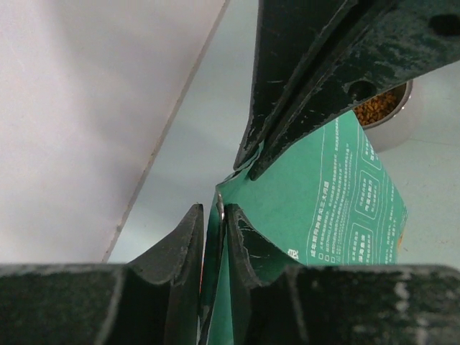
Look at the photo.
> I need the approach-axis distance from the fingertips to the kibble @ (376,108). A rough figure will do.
27 cm
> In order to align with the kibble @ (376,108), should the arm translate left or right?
Right
